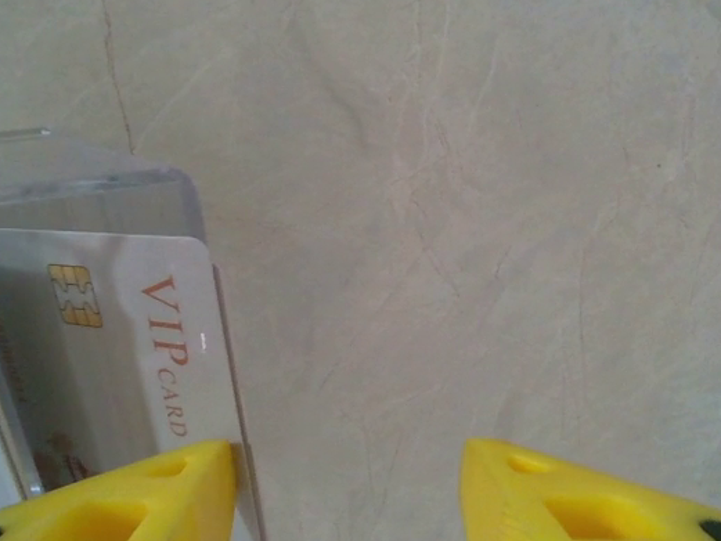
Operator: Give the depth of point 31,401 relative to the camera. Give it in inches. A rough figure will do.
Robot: 4 in
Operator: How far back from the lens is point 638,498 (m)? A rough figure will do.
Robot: 0.07 m
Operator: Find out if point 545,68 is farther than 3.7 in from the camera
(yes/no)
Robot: Yes
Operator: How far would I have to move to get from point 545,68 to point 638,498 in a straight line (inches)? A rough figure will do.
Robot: 5 in
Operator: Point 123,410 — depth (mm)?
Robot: 95 mm
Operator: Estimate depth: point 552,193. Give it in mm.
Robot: 190 mm
